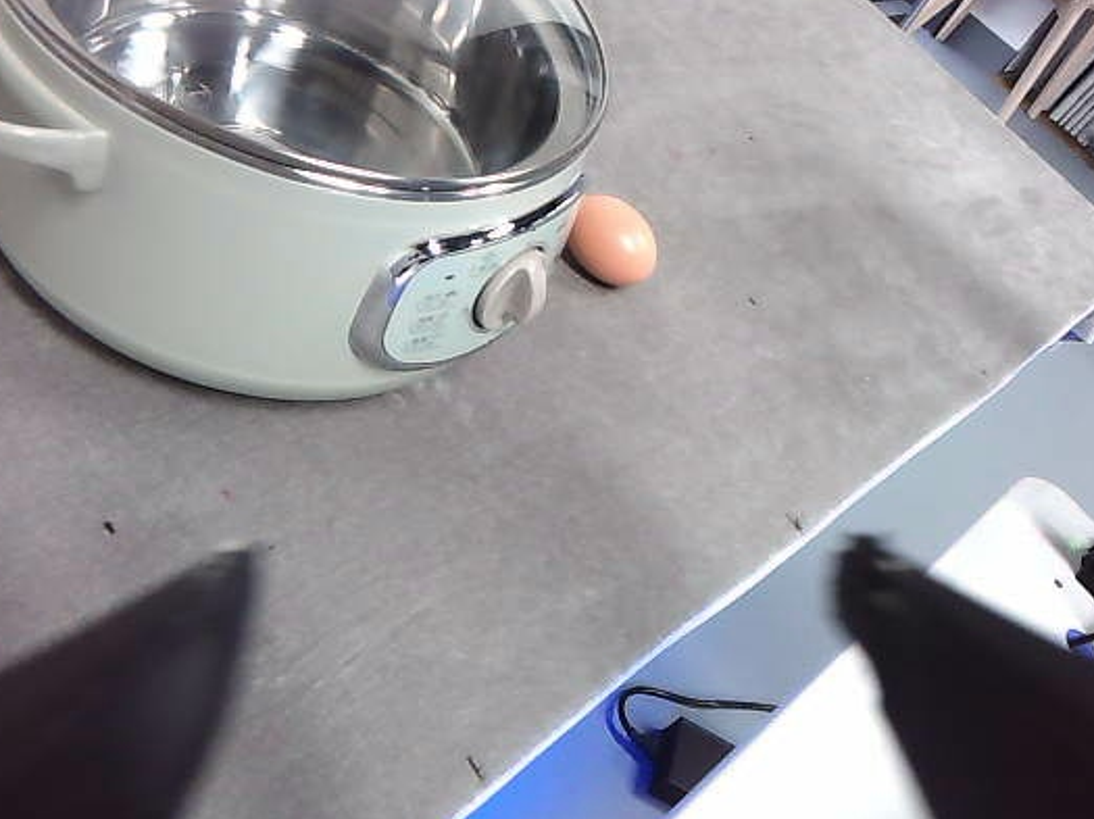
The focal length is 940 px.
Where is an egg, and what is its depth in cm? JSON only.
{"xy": [611, 242], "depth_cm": 52.2}
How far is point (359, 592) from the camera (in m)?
0.37
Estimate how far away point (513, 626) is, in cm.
38.5
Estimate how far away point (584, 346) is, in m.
0.50
